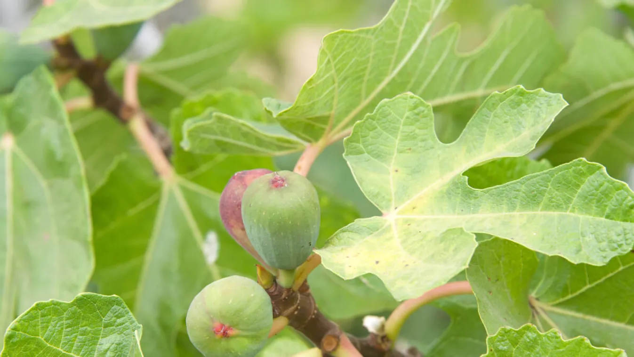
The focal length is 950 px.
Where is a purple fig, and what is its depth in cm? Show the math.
Location: (236, 206)
Endpoints: (237, 243), (239, 171)
Size in the image = √((239 − 237)² + (243 − 171)²) = 72 px
Physical size ≈ 3.2 cm
Distance = focal length × physical size ÷ size in the image = 950 × 3.2 ÷ 72 = 42.2 cm
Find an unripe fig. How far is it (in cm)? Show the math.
Location: (281, 218)
Endpoints: (276, 172), (288, 269)
Size in the image = √((288 − 276)² + (269 − 172)²) = 98 px
Physical size ≈ 4.1 cm
Distance = focal length × physical size ÷ size in the image = 950 × 4.1 ÷ 98 = 39.7 cm
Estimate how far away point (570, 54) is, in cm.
56.8
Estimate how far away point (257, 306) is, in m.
0.392
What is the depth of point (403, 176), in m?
0.432
